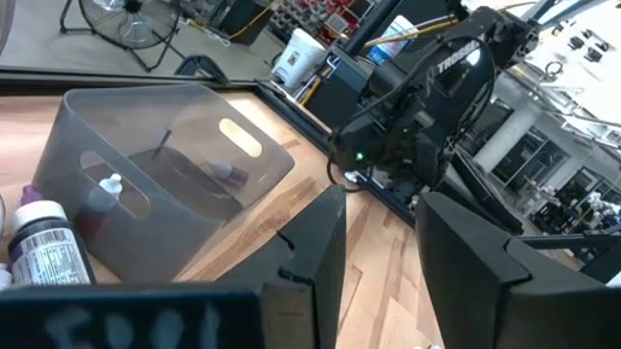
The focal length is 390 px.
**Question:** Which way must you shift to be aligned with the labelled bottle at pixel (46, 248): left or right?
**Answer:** Left.

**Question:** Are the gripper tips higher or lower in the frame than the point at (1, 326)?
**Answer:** Higher.

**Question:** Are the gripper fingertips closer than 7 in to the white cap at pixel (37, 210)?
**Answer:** No.

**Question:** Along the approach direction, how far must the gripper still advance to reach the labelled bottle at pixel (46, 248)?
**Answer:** 8.0 cm.

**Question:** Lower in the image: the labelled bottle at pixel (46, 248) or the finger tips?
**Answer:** The labelled bottle at pixel (46, 248).

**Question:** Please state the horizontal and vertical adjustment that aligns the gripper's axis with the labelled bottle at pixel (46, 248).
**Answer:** Left: 17.5 cm; down: 7.4 cm.

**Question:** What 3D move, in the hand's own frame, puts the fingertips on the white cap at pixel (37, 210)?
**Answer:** Left: 19.2 cm; down: 6.3 cm; forward: 10.1 cm.

